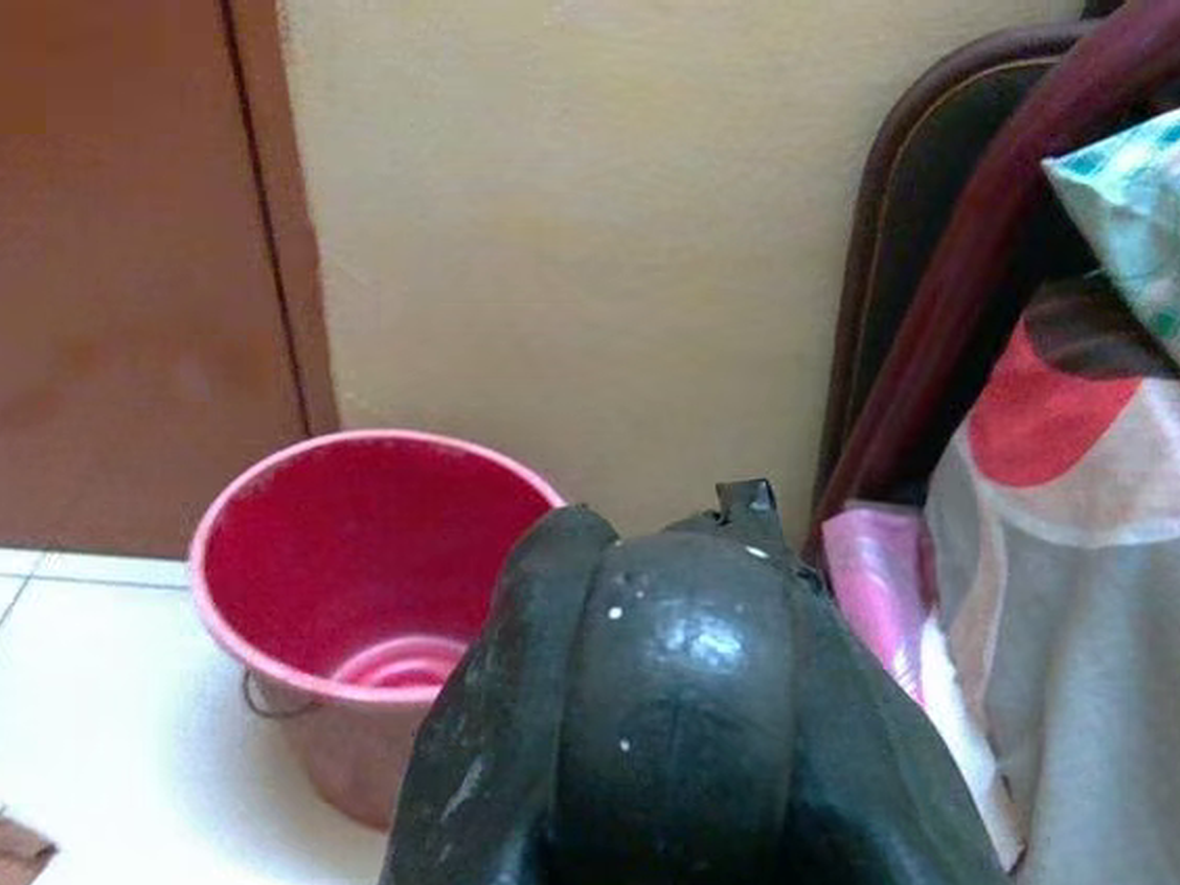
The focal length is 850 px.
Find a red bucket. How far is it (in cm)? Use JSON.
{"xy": [362, 607], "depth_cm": 83.2}
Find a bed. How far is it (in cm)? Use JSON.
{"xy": [1105, 626], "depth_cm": 41.1}
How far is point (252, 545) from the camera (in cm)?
71.0
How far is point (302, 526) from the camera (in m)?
0.754
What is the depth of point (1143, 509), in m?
0.404
